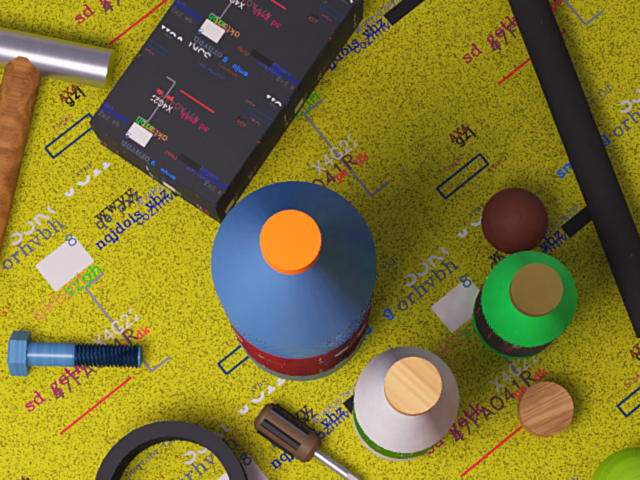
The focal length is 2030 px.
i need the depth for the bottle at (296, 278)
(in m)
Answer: 1.02
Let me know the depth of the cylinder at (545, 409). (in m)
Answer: 1.27
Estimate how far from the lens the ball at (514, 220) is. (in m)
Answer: 1.27
